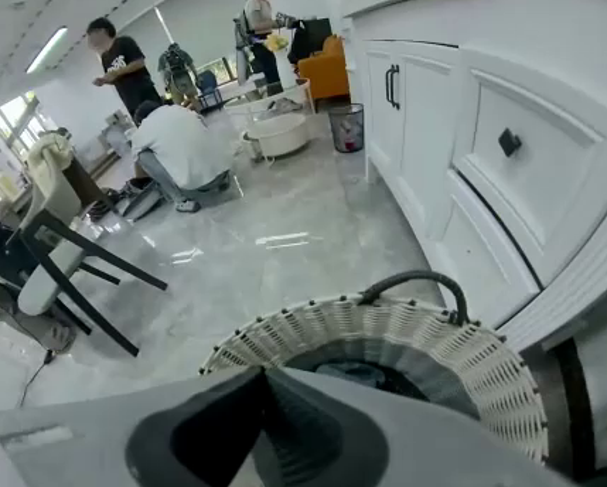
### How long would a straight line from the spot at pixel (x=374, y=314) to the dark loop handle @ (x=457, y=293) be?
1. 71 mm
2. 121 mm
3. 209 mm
2.

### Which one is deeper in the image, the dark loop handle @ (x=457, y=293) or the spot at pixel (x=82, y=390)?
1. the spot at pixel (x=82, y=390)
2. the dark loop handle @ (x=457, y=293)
1.

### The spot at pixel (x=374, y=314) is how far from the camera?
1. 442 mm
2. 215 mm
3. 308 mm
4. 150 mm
3.

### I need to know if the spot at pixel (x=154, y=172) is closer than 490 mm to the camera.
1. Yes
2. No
2.

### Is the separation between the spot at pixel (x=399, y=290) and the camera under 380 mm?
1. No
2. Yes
1.

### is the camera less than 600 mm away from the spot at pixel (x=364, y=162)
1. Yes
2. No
2.

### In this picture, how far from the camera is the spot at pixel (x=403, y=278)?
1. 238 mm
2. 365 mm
1.

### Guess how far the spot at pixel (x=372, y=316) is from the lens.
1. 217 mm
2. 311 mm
2.

